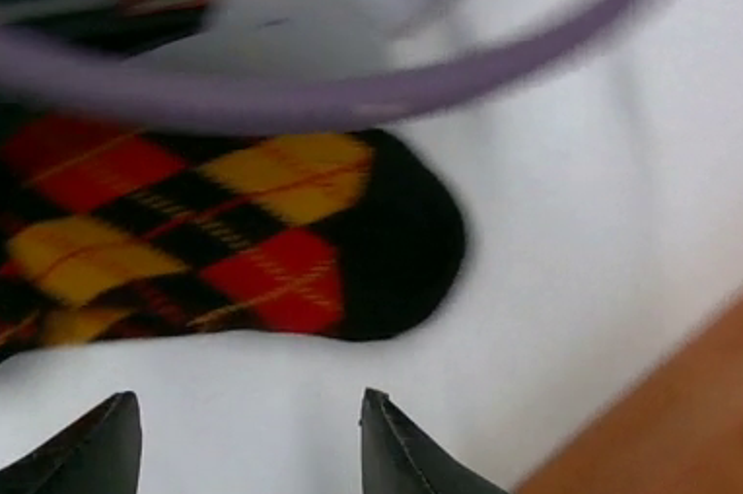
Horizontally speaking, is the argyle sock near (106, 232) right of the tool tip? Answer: No.
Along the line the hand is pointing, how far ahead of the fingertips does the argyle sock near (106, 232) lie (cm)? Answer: 9.3 cm.
